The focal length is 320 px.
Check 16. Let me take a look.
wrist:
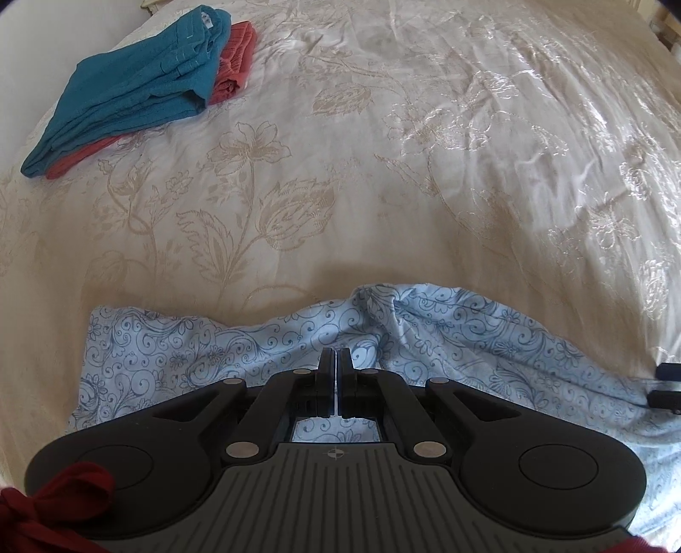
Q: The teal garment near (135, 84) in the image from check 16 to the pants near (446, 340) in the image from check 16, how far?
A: 371 mm
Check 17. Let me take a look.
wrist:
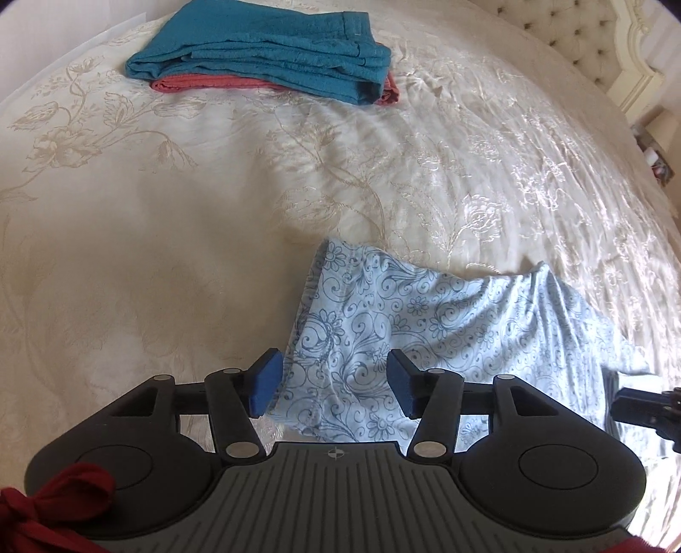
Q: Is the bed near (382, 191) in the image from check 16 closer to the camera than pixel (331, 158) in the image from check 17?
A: yes
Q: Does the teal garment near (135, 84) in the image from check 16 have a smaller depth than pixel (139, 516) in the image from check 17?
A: no
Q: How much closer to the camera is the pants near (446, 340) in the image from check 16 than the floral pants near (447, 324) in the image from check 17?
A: 44 mm
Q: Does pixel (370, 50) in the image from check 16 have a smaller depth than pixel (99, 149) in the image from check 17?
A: no
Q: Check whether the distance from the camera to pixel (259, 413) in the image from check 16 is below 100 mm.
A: yes
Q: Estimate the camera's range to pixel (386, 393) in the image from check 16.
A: 87 mm
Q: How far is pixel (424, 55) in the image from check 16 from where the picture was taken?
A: 286 mm
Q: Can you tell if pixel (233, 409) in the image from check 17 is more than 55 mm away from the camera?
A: yes
